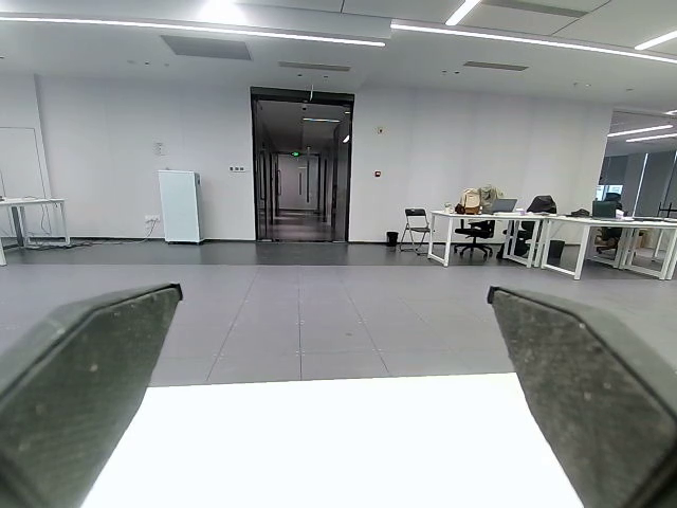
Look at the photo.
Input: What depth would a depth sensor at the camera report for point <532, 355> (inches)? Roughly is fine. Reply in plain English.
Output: Estimated at 3 inches.
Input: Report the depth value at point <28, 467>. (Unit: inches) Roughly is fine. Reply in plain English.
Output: The camera is 2 inches from point <28, 467>.
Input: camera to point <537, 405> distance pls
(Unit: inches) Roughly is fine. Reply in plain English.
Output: 3 inches from the camera.
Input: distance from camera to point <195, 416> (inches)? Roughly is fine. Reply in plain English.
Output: Looks like 14 inches.
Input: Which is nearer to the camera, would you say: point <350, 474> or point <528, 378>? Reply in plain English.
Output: Should be point <528, 378>.
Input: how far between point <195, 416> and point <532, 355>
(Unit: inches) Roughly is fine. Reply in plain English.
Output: About 15 inches apart.
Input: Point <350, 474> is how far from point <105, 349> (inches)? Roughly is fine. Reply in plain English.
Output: The distance is about 11 inches.
